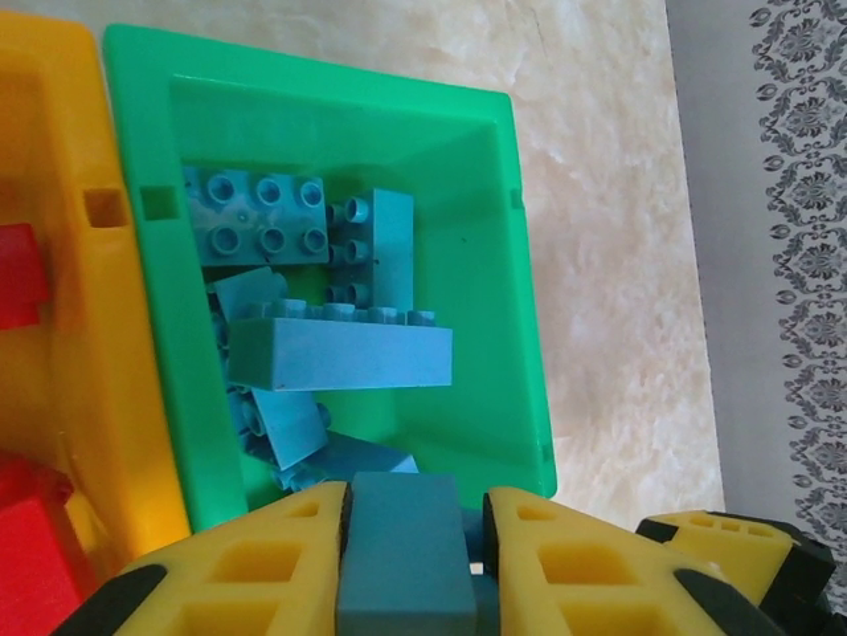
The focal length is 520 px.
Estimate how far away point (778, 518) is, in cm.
48.5
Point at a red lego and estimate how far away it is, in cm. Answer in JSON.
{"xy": [24, 288], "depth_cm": 12.2}
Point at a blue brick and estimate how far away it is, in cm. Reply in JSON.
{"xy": [404, 583], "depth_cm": 7.0}
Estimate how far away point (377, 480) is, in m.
0.09
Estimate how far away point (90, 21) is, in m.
0.16
